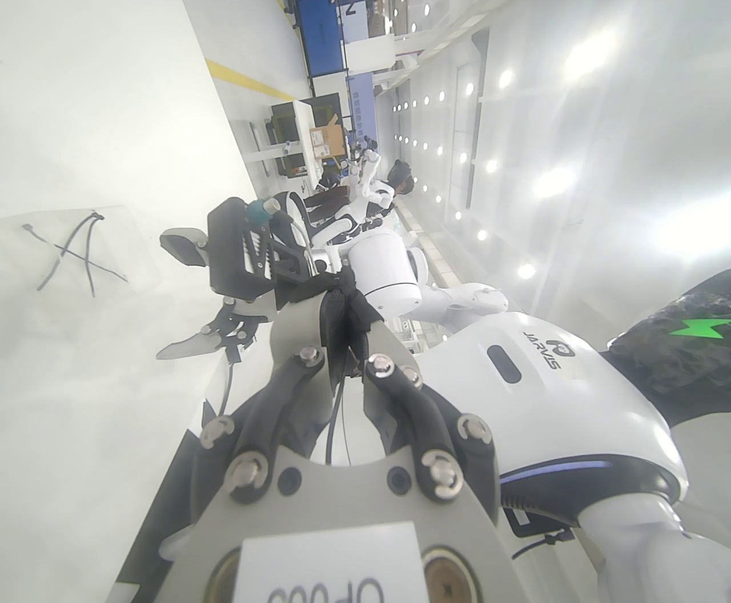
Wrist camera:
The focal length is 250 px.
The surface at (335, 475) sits 6.1cm from the camera.
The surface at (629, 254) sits 321.9cm from the camera.
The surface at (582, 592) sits 267.9cm from the camera.
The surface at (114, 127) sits 33.1cm from the camera.
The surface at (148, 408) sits 31.6cm from the camera.
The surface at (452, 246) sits 602.7cm from the camera.
